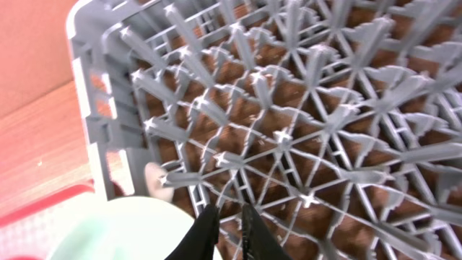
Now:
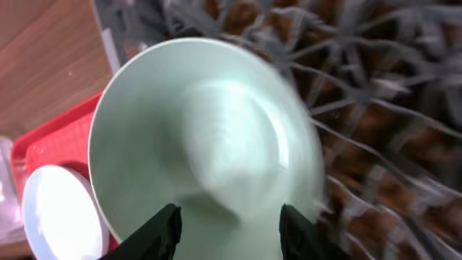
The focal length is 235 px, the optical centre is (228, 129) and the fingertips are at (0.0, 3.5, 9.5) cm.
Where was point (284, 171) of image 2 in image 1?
out of view
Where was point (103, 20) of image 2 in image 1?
[90, 134]
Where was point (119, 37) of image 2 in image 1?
[103, 147]
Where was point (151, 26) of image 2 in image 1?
[129, 131]
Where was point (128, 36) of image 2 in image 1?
[111, 145]
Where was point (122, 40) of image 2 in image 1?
[105, 149]
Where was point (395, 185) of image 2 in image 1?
out of view
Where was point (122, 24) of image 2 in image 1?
[106, 135]
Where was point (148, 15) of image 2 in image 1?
[128, 124]
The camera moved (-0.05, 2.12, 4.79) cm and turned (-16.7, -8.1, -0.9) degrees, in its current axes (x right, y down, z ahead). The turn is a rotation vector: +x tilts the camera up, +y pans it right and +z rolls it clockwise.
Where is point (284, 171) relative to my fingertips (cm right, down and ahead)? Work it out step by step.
Match in image 1: out of view, so can't triangulate
Depth ≈ 13.6 cm
Right of the camera = (x - centre x) × depth / focal length = (284 - 228) × 13.6 / 235 = 3.2 cm
Down from the camera = (y - centre y) × depth / focal length = (171 - 129) × 13.6 / 235 = 2.4 cm
From the fingertips = (right, down, depth) - fingertips = (3.2, 2.4, 13.6) - (0.0, 3.5, 9.5) = (3.2, -1.1, 4.1) cm
Would closing now pinch that exact spot? no
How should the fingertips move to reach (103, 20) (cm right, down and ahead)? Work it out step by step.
Match in image 1: (90, 134)
Lens distortion: small
Corrected for the turn = (90, 134) rotated by (16.7, 8.1, 0.9) degrees = (128, 64)
Disparity in y = 64 - 20 = 44 px
Pixels from centre = 64 - 129 = -65 px
Depth = (focal length × move down - pixels from centre × move ahead) / disparity = (235 × 2.12 - (-65) × 4.79) / 44 = (498.2 - (-311.35)) / 44 = 809.55 / 44 = 18.4 cm
Right of the camera = (x - centre x) × depth / focal length = (103 - 228) × 18.4 / 235 = -9.8 cm
Down from the camera = (y - centre y) × depth / focal length = (20 - 129) × 18.4 / 235 = -8.5 cm
From the fingertips = (right, down, depth) - fingertips = (-9.8, -8.5, 18.4) - (0.0, 3.5, 9.5) = (-9.8, -12.0, 8.9) cm
Would closing now pinch that exact spot? no
